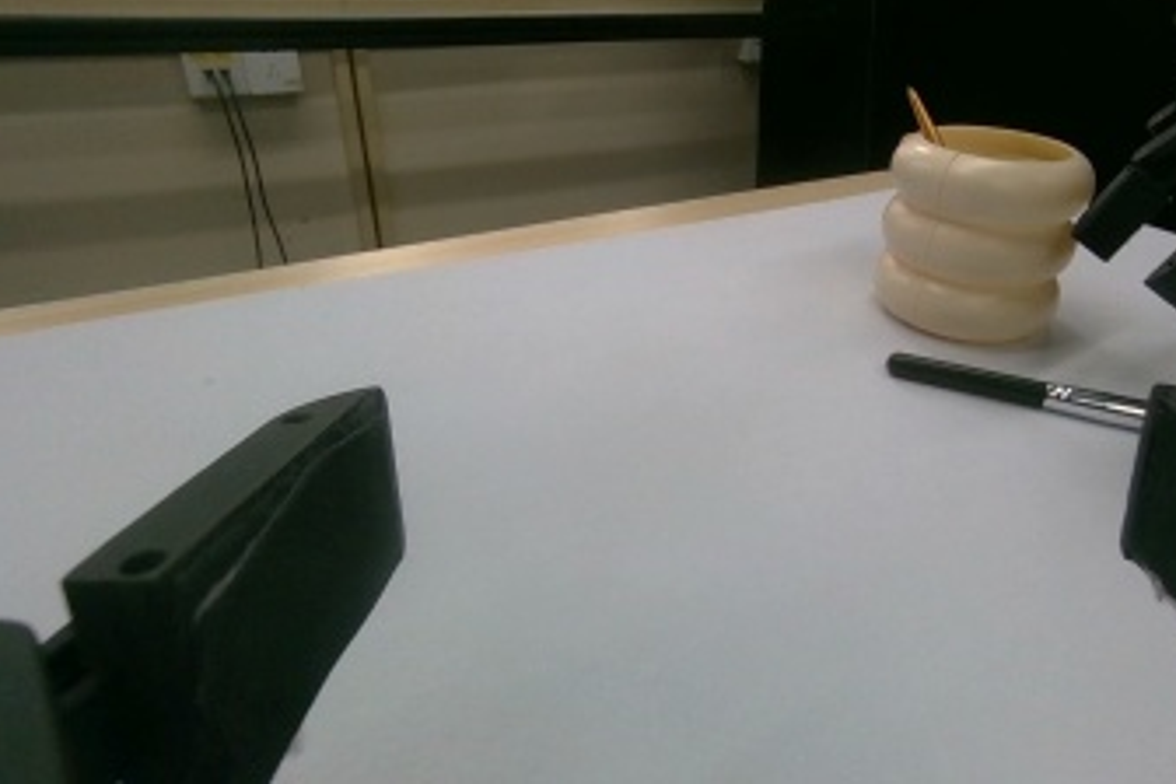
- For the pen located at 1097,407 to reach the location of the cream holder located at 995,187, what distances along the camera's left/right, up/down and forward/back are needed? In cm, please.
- 4.0 centimetres left; 10.6 centimetres up; 1.8 centimetres forward
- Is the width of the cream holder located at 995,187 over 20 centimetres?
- No
